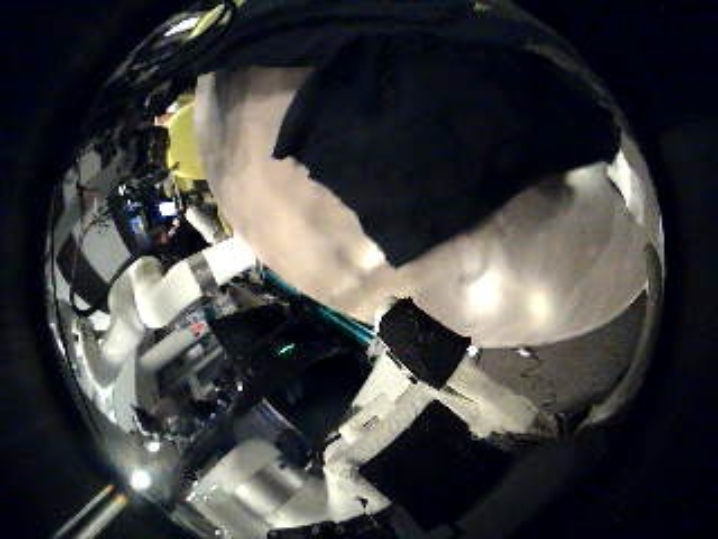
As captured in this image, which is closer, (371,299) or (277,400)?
(371,299)

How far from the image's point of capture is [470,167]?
0.229 feet

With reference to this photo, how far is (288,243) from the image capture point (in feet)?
0.648

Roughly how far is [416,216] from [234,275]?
43.1 cm

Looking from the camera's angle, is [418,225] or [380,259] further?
[380,259]

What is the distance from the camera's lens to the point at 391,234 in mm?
114

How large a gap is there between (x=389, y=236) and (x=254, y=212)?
200 millimetres

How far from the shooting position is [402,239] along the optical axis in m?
0.110

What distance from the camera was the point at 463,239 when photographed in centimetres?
9.4

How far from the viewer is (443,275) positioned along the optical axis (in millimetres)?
111

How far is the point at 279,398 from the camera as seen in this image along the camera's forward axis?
0.240 meters

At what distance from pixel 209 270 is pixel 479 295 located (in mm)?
451

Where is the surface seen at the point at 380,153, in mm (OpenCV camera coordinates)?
(17, -70, 93)

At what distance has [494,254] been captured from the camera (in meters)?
0.086

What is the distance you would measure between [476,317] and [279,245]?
0.227 metres

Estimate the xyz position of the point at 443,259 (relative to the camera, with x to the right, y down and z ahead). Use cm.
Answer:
(6.1, -0.4, 10.7)

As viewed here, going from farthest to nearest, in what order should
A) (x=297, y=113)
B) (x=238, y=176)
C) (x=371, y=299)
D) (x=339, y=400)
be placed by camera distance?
(x=339, y=400)
(x=238, y=176)
(x=371, y=299)
(x=297, y=113)

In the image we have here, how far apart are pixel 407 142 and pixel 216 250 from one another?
431mm

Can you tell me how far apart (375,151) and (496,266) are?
10.6 cm

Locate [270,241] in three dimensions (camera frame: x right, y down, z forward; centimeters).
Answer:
(-11.6, -3.3, 22.0)

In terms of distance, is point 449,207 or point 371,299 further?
point 371,299

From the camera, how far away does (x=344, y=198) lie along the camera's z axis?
4.82 inches

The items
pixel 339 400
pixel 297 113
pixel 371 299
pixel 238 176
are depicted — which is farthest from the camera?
pixel 339 400
